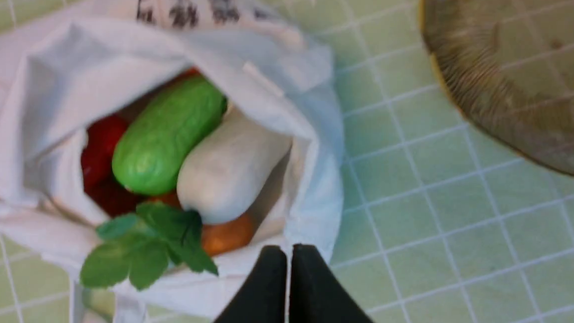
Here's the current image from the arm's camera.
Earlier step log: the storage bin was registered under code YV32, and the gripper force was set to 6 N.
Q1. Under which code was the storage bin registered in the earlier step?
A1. YV32

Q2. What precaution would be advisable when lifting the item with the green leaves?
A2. It should be grasped gently so that the leaves are not crushed or torn.

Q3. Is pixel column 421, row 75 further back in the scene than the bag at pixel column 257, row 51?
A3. yes

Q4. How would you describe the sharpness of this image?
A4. The image is rather soft and slightly blurred.

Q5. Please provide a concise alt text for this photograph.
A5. Produce in an open white bag on a tiled surface

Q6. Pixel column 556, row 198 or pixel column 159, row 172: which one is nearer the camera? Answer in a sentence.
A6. In this photo, of pixel column 556, row 198 and pixel column 159, row 172, the one closer to the camera is pixel column 159, row 172.

